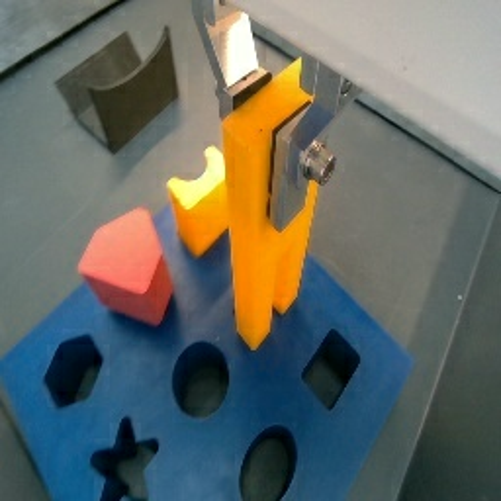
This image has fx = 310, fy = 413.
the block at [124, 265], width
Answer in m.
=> About 0.054 m, judging by the image.
